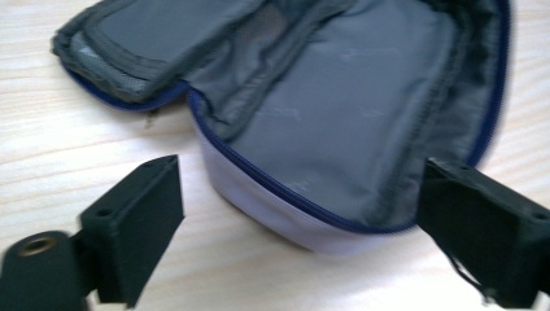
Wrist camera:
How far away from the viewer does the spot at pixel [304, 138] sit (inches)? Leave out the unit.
6.4
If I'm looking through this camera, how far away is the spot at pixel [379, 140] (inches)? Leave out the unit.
6.5
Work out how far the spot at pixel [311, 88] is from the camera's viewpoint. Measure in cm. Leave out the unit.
17.7
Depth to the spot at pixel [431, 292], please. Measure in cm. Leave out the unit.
14.3
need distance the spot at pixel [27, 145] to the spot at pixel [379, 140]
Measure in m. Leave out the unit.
0.196
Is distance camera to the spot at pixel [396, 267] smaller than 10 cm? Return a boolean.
False
